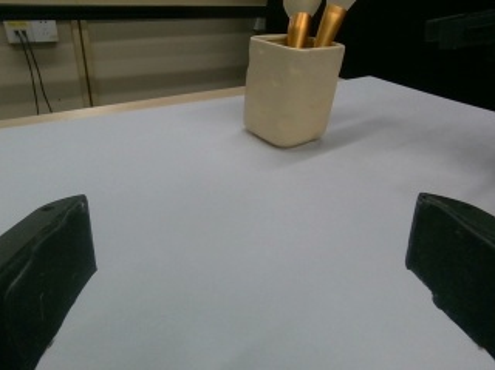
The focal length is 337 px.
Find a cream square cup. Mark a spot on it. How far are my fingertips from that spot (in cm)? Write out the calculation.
Where the fingertips would meet: at (245, 208), depth ≈ 11.4 cm
Cream square cup: at (291, 89), depth ≈ 34.1 cm
Forward = object depth − fingertip depth = 34.1 − 11.4 = 22.7 cm
Right of the fingertips ≈ 6.6 cm
Down from the fingertips ≈ -10.5 cm
Distance = √(forward² + right² + down²) = √(22.7² + 6.6² + (-10.5)²) = 25.9 cm
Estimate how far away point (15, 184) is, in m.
0.296
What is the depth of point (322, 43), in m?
0.359
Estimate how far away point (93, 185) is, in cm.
29.9
